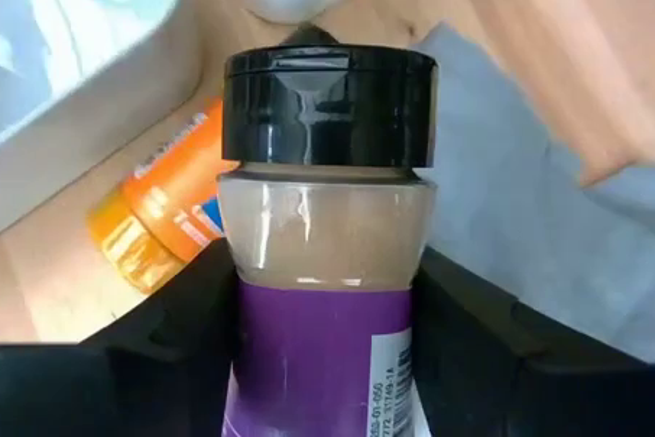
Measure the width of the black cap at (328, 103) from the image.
2.0 cm, roughly.
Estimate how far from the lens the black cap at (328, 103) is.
7.8 cm.
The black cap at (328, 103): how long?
Somewhere around 3.9 cm.
